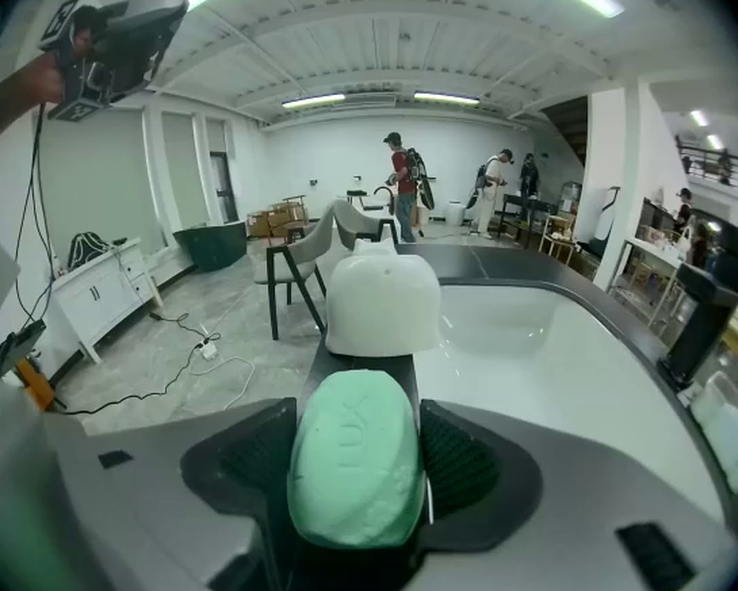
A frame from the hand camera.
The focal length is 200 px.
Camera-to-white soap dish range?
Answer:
0.15 metres
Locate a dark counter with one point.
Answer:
(494, 266)
